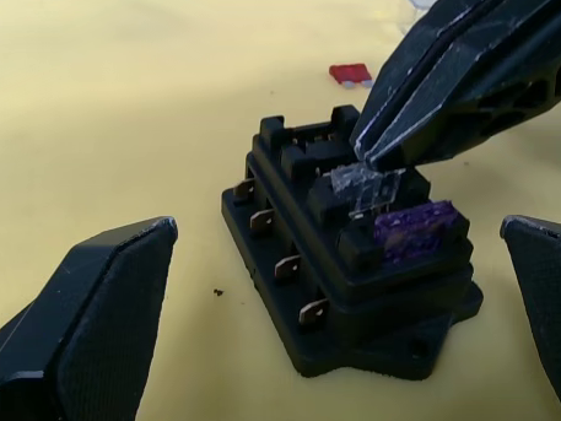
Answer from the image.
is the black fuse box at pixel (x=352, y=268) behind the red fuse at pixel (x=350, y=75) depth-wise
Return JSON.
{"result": false}

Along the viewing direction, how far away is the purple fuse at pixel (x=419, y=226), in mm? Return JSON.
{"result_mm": 104}

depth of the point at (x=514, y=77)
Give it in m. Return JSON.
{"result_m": 0.09}

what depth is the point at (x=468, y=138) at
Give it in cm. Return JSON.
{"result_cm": 10}

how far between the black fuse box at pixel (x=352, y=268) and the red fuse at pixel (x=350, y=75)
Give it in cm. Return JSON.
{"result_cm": 17}

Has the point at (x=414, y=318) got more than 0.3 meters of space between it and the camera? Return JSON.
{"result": false}

